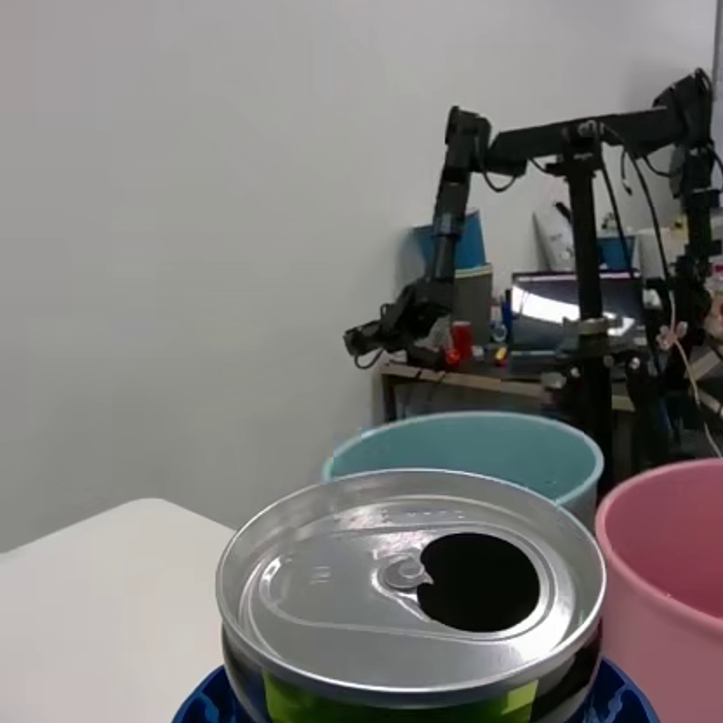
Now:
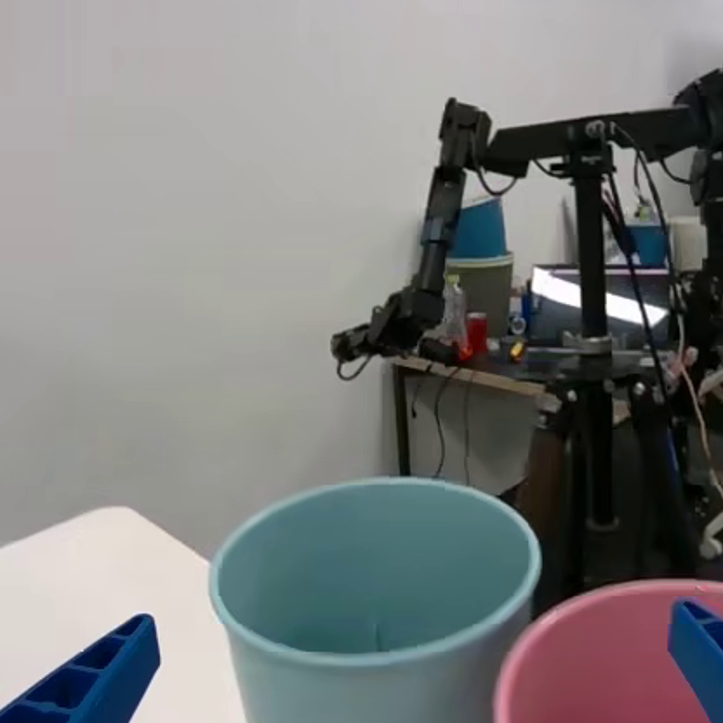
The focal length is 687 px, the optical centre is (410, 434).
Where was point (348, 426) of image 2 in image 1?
[342, 434]
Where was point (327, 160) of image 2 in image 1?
[315, 179]
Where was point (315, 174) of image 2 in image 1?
[304, 192]
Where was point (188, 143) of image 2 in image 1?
[186, 163]
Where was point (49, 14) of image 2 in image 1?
[56, 44]
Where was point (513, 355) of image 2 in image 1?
[498, 359]
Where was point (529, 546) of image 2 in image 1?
[591, 449]
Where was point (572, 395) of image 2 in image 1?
[575, 372]
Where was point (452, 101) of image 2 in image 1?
[455, 109]
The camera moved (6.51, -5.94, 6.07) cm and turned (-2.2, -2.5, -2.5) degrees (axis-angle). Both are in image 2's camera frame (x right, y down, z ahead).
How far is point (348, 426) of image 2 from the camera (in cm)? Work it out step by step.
Same point in image 1: (342, 434)
Lens distortion: small
With the camera's turn undone = (342, 434) rotated by (2.2, 2.5, 2.5) degrees = (373, 405)
Parallax in x = 373 - 348 = 25 px
Pixels from centre = 373 - 410 = -37 px
Depth = (focal length * move right - pixels from centre * move ahead) / parallax = (687 * 6.51 - (-37) * 6.07) / 25 = (4472.37 - (-224.59)) / 25 = 4696.96 / 25 = 187.9 cm
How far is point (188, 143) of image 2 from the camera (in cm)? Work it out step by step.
Same point in image 1: (186, 163)
Lens distortion: small
With the camera's turn undone = (186, 163) rotated by (2.2, 2.5, 2.5) degrees = (228, 127)
Parallax in x = 228 - 188 = 40 px
Pixels from centre = 228 - 410 = -182 px
Depth = (focal length * move right - pixels from centre * move ahead) / parallax = (687 * 6.51 - (-182) * 6.07) / 40 = (4472.37 - (-1104.74)) / 40 = 5577.11 / 40 = 139.4 cm
